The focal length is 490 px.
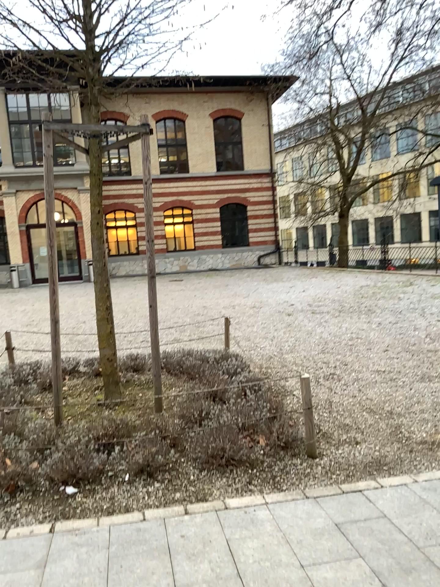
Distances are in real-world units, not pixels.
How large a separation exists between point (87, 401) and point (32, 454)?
3.03ft

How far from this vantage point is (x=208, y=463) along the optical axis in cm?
343

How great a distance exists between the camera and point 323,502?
2.85 metres

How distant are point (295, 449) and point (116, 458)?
1.28 m

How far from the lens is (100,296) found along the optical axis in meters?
4.42

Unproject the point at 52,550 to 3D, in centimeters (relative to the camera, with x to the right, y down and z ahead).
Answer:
(-85, 134, 247)

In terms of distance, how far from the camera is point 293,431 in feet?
12.1

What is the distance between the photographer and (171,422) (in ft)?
12.5

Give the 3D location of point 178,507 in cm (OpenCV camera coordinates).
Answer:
(-24, 131, 289)

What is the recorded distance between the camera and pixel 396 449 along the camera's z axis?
352cm

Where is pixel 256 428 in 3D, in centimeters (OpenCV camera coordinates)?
(29, 109, 374)

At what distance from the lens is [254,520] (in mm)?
2684

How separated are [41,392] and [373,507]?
3.00 metres

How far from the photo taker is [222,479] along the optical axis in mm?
3205

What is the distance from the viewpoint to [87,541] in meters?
2.55
